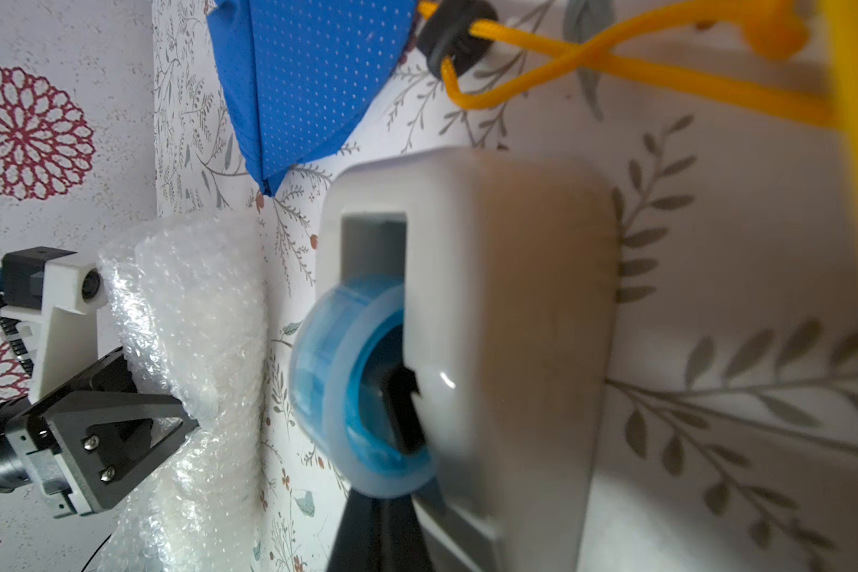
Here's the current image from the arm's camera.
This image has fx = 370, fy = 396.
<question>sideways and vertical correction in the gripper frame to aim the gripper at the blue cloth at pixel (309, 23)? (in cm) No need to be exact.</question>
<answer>3 to the left / 11 up</answer>
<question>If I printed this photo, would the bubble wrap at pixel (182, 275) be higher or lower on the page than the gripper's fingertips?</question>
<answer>higher</answer>
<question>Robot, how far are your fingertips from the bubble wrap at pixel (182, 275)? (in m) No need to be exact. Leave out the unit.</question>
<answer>0.15</answer>
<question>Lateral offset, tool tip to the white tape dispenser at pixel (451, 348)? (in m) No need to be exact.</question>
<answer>0.01 to the right</answer>
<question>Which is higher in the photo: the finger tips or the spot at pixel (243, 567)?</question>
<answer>the finger tips</answer>
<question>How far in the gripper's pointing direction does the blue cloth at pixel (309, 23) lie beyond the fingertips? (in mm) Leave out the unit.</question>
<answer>103</answer>
